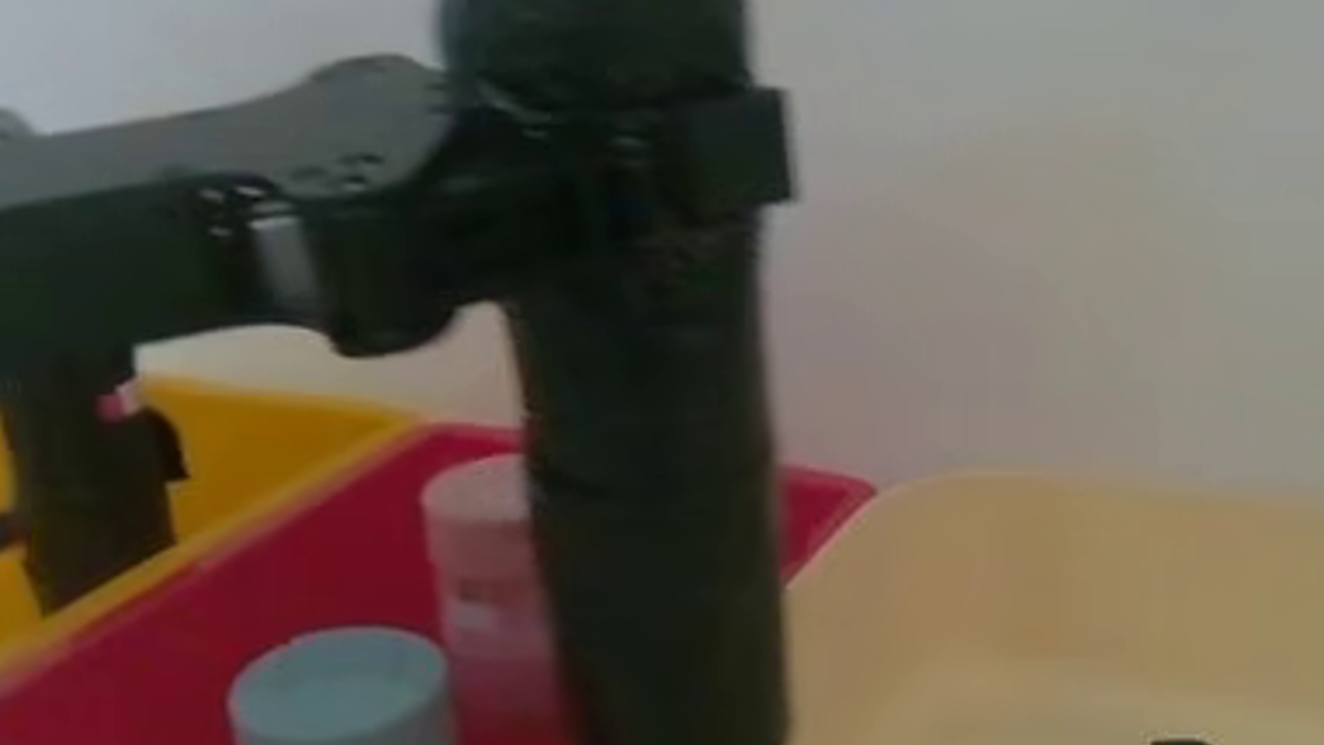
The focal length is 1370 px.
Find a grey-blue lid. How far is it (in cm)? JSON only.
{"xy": [341, 715], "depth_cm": 30.3}
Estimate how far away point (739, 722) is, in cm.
26.8
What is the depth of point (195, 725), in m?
0.397
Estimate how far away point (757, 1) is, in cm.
47.2
